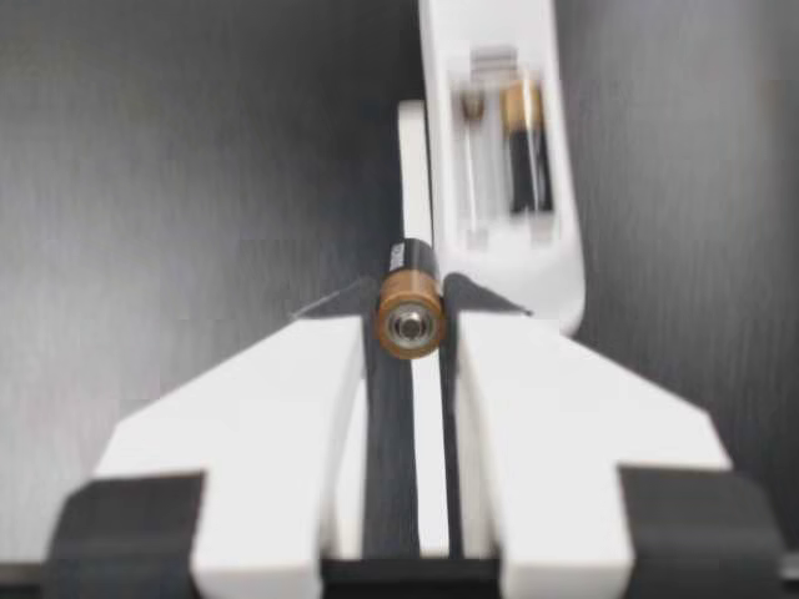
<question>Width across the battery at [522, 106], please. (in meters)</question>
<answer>0.012 meters</answer>
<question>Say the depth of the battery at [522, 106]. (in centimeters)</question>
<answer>26.2 centimeters</answer>
